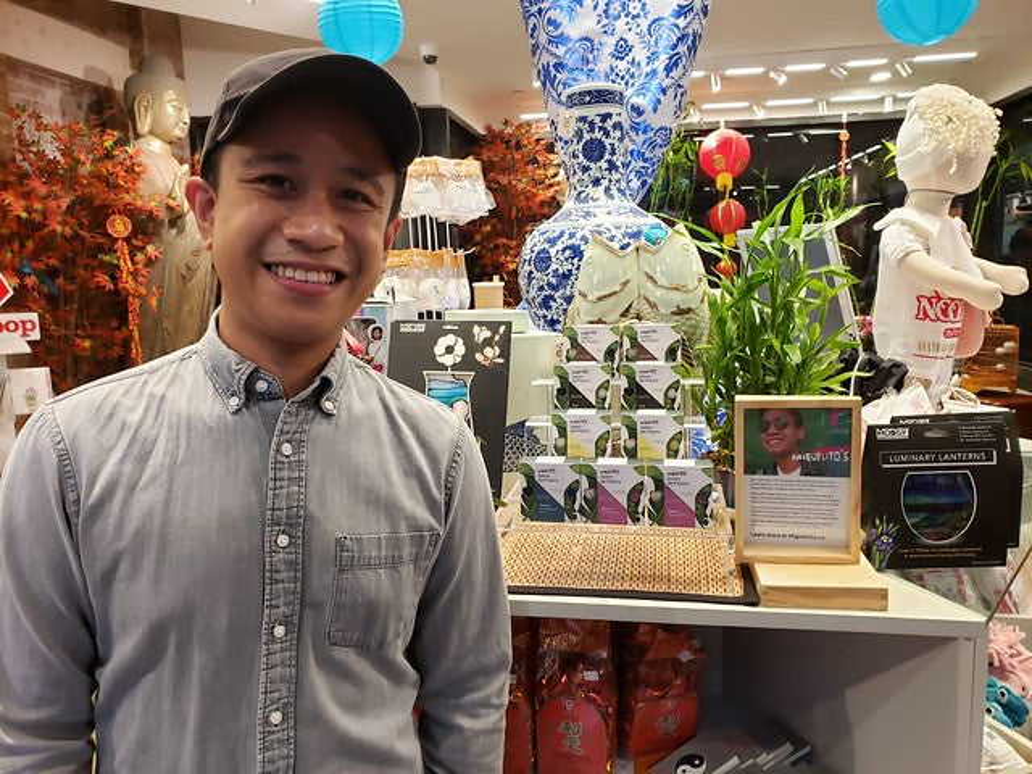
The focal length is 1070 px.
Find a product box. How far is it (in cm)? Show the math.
Pixel: (940, 491)
Edges: (865, 545), (1016, 439)
Size in the image = √((1016 − 865)² + (545 − 439)²) = 184 px
Physical size ≈ 25.1 cm
Depth = focal length × physical size ÷ size in the image = 1070 × 25.1 ÷ 184 = 146.0 cm
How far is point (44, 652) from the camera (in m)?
1.071
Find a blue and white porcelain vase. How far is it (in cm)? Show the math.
Pixel: (607, 236)
Edges: (574, 87), (626, 316)
Size in the image = √((626 − 574)² + (316 − 87)²) = 235 px
Physical size ≈ 39.6 cm
Depth = focal length × physical size ÷ size in the image = 1070 × 39.6 ÷ 235 = 180.3 cm
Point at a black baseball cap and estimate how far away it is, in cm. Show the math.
Pixel: (321, 78)
Edges: (223, 91), (413, 105)
Size in the image = √((413 − 223)² + (105 − 91)²) = 191 px
Physical size ≈ 19.3 cm
Depth = focal length × physical size ÷ size in the image = 1070 × 19.3 ÷ 191 = 108.1 cm
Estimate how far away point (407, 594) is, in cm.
115.0
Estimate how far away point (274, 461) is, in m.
1.104
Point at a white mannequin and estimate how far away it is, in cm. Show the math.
Pixel: (937, 242)
Edges: (931, 394), (947, 87)
Size in the image = √((947 − 931)² + (394 − 87)²) = 307 px
Physical size ≈ 60.6 cm
Depth = focal length × physical size ÷ size in the image = 1070 × 60.6 ÷ 307 = 211.2 cm
